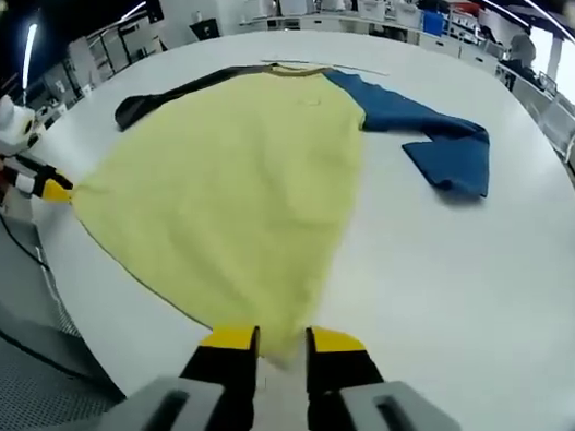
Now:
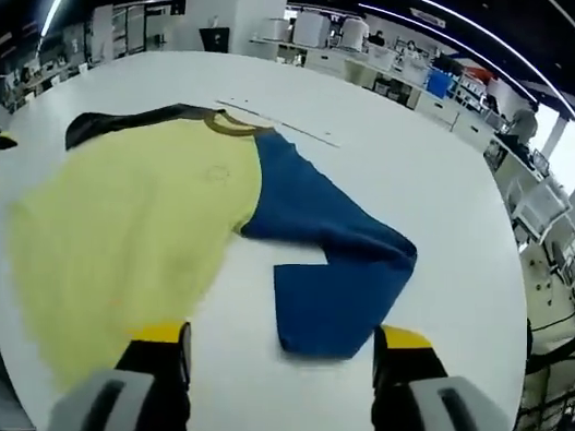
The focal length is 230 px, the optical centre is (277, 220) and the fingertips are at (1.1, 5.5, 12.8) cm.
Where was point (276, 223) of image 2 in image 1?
[385, 120]
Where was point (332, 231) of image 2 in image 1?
[430, 120]
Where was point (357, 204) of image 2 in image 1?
[428, 107]
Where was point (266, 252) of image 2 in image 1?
[389, 139]
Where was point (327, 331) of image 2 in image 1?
[463, 176]
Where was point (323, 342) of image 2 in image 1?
[465, 181]
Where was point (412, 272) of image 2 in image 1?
[489, 143]
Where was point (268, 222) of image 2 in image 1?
[379, 120]
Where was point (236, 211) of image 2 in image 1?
[348, 118]
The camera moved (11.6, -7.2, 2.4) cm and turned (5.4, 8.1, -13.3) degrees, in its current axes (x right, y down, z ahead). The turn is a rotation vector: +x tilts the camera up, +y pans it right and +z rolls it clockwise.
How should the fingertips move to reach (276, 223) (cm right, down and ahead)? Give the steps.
Same point in image 1: (385, 120)
Lens distortion: too large to triangulate
Depth ≈ 23.4 cm
Right of the camera = (x - centre x) · depth / focal length = (276 - 277) · 23.4 / 230 = -0.1 cm
Down from the camera = (y - centre y) · depth / focal length = (223 - 220) · 23.4 / 230 = 0.3 cm
Offset = (right, down, depth) - fingertips = (-0.1, 0.3, 23.4) - (1.1, 5.5, 12.8) = (-1.2, -5.2, 10.6) cm
Would closing now pinch that exact spot? no
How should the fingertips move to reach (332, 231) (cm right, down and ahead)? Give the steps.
Same point in image 1: (430, 120)
Lens distortion: too large to triangulate
Depth ≈ 22.8 cm
Right of the camera = (x - centre x) · depth / focal length = (332 - 277) · 22.8 / 230 = 5.5 cm
Down from the camera = (y - centre y) · depth / focal length = (231 - 220) · 22.8 / 230 = 1.1 cm
Offset = (right, down, depth) - fingertips = (5.5, 1.1, 22.8) - (1.1, 5.5, 12.8) = (4.4, -4.4, 10.0) cm
Would closing now pinch that exact spot? no
